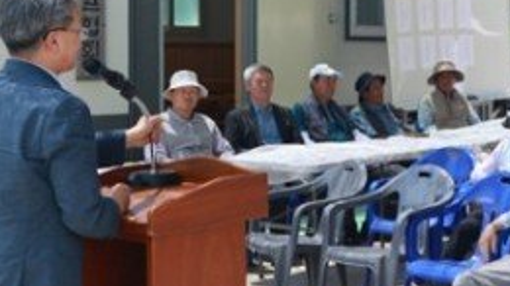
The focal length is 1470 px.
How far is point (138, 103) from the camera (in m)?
3.86
